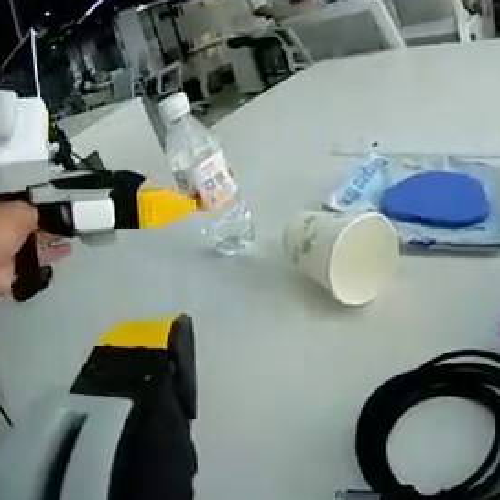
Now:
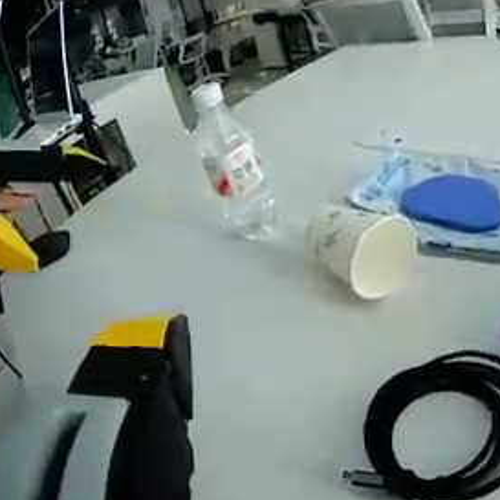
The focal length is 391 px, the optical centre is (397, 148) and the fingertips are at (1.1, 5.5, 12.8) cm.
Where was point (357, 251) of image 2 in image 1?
[334, 253]
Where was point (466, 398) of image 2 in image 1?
[464, 402]
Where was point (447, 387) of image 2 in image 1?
[443, 392]
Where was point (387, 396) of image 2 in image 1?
[378, 406]
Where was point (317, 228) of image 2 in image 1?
[293, 234]
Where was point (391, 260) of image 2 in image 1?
[371, 262]
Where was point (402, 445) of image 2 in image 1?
[398, 459]
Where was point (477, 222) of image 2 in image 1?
[461, 217]
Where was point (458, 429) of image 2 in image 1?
[459, 436]
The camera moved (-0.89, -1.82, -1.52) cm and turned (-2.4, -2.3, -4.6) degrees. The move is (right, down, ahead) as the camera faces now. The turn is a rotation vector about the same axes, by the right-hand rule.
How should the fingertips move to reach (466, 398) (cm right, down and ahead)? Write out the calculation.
In image 1: (464, 402)
Lens distortion: too large to triangulate
Depth ≈ 22.4 cm
Right of the camera ≈ 4.7 cm
Down from the camera ≈ 17.1 cm
Offset = (right, down, depth) - fingertips = (4.7, 17.1, 22.4) - (1.1, 5.5, 12.8) = (3.6, 11.6, 9.6) cm
Between the fingers? no
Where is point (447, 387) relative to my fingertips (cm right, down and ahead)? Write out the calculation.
In image 1: (443, 392)
Lens distortion: too large to triangulate
Depth ≈ 23.2 cm
Right of the camera ≈ 3.5 cm
Down from the camera ≈ 16.6 cm
Offset = (right, down, depth) - fingertips = (3.5, 16.6, 23.2) - (1.1, 5.5, 12.8) = (2.4, 11.1, 10.4) cm
Between the fingers? no
